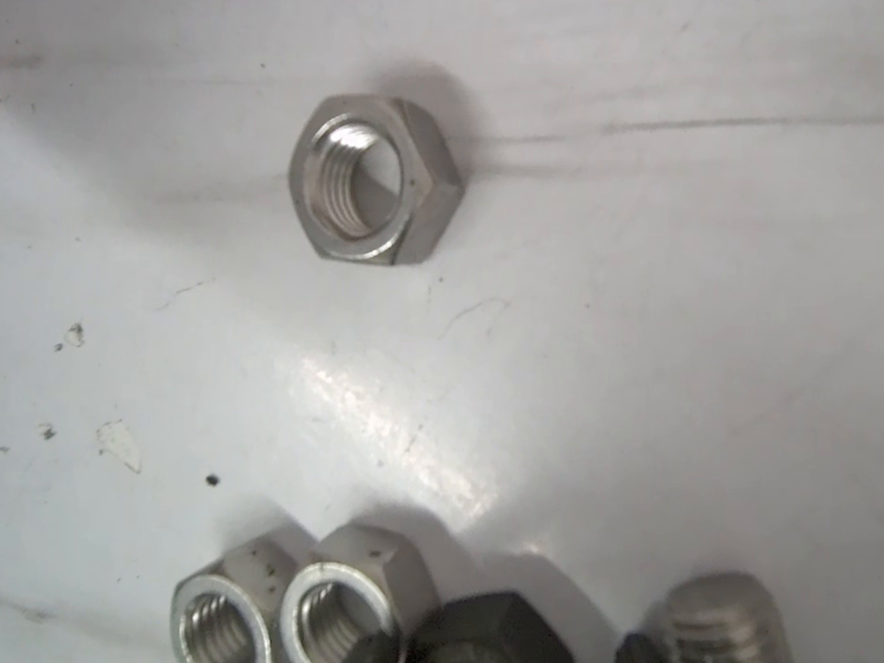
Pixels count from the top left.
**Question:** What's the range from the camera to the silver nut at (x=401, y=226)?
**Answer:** 9 cm

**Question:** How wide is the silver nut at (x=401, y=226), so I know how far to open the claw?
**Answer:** 3 cm

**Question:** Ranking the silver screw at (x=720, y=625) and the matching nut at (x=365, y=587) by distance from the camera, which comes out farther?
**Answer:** the matching nut

